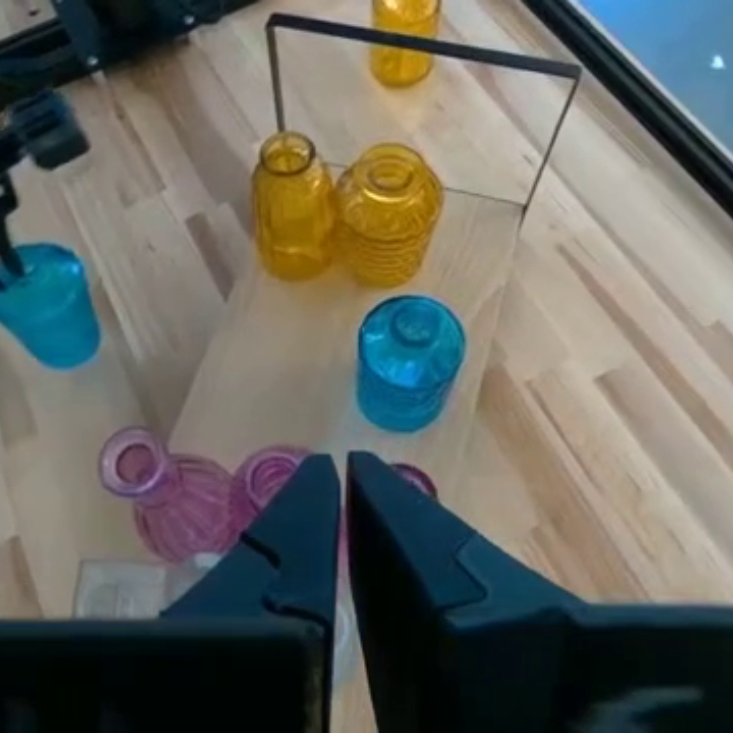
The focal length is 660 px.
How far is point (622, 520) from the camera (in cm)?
46.2
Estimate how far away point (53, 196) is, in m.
0.627
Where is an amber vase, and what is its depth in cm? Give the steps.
Pixel: (294, 204)
Edge pixels: (253, 206), (334, 206)
Apparent size = 334 − 253 = 81 px
Real size ≈ 5.6 cm
Distance from the camera = focal length × real size / apparent size = 660 × 5.6 / 81 = 45.6 cm
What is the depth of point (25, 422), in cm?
53.7
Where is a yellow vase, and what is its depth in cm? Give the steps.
Pixel: (389, 186)
Edge pixels: (339, 215), (438, 215)
Apparent size = 438 − 339 = 99 px
Real size ≈ 6.5 cm
Distance from the camera = focal length × real size / apparent size = 660 × 6.5 / 99 = 43.3 cm
